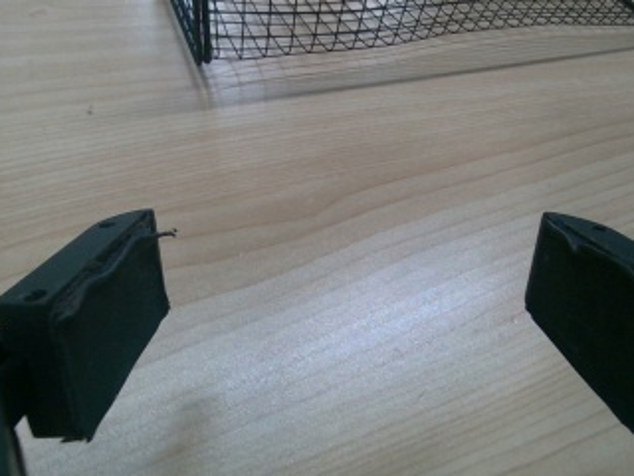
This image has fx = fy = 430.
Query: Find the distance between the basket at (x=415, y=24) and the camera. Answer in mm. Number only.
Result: 277
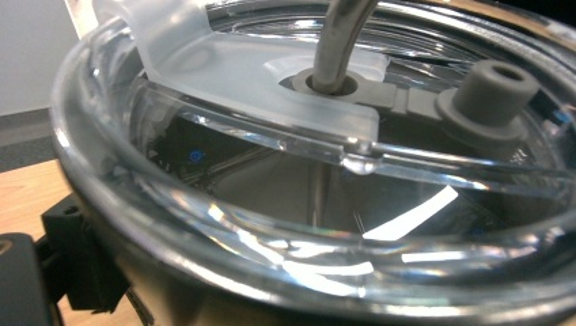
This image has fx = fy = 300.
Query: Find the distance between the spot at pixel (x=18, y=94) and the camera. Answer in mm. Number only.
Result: 1359
